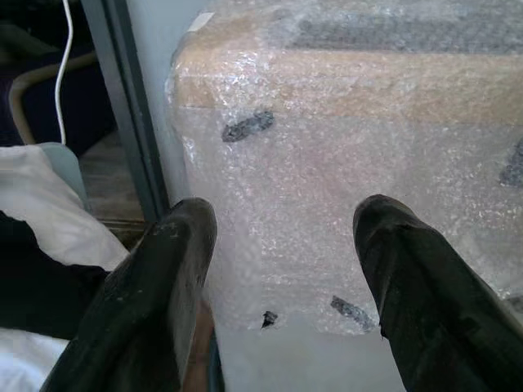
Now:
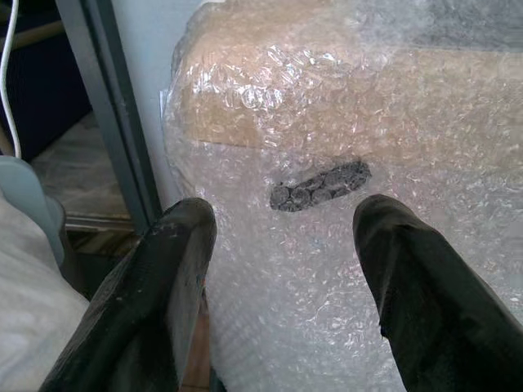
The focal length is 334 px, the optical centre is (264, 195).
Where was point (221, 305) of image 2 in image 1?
hidden
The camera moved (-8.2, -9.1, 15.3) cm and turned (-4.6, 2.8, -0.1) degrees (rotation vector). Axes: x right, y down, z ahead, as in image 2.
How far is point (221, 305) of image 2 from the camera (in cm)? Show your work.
In image 1: hidden, so can't triangulate
Depth ≈ 28.4 cm
